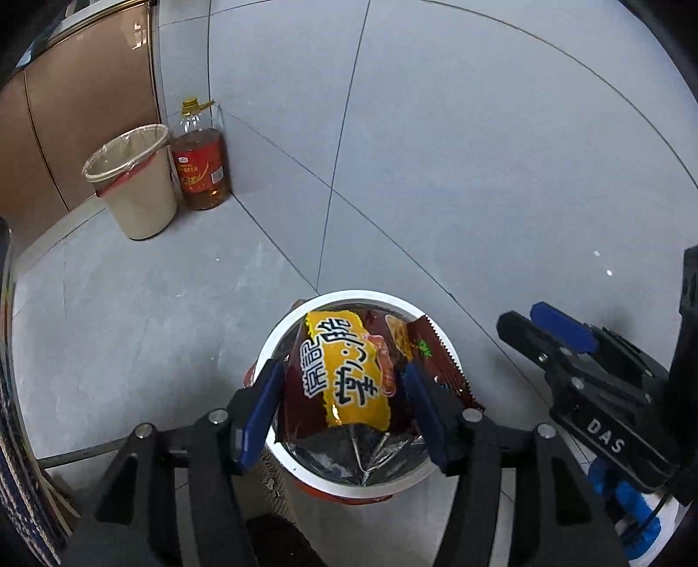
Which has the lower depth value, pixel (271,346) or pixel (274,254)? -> pixel (271,346)
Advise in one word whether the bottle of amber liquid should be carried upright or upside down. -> Upright
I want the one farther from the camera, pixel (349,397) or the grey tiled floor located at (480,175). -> the grey tiled floor located at (480,175)
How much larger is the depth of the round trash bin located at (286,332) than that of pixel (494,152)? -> approx. 0.120 metres
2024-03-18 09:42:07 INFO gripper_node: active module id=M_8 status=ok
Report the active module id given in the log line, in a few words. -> Module id M_8
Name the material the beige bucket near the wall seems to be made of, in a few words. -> Plastic, it seems
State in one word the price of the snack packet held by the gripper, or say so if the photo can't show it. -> Unknown
